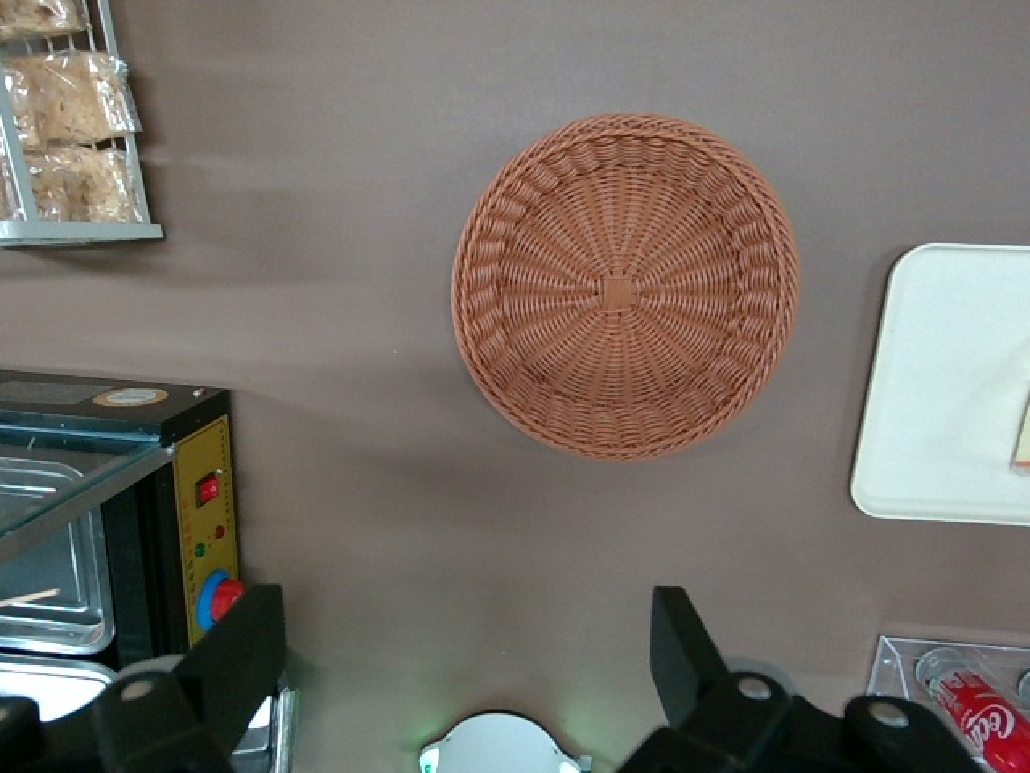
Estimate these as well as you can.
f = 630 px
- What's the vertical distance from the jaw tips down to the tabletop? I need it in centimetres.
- 44.9 cm
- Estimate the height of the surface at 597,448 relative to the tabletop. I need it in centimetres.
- 5.1 cm
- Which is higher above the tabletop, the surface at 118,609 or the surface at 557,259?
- the surface at 118,609
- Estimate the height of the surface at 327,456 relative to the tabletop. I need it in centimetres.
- 0.0 cm
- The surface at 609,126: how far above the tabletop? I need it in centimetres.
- 6.0 cm
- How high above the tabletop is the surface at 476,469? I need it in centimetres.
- 0.0 cm
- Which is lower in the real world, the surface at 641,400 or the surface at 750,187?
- the surface at 641,400
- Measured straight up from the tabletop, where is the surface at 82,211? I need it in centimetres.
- 4.4 cm
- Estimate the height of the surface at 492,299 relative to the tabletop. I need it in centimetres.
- 2.4 cm
